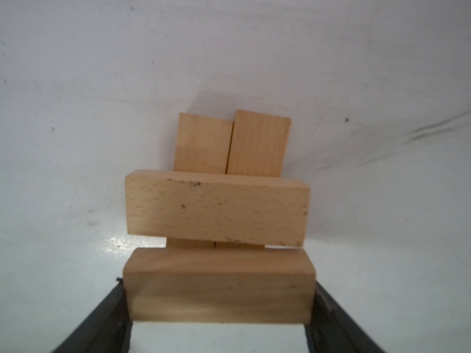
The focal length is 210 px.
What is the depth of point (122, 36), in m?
0.10
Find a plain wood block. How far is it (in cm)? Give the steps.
Pixel: (260, 131)
Opposite edges: (230, 141), (285, 150)
Apparent size = sqrt((285 - 230)^2 + (150 - 141)^2) = 56 px
Actual size ≈ 2.5 cm
Distance = focal length * actual size / apparent size = 210 * 2.5 / 56 = 9.4 cm
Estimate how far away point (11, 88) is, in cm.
11.0
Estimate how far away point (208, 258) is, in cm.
8.3
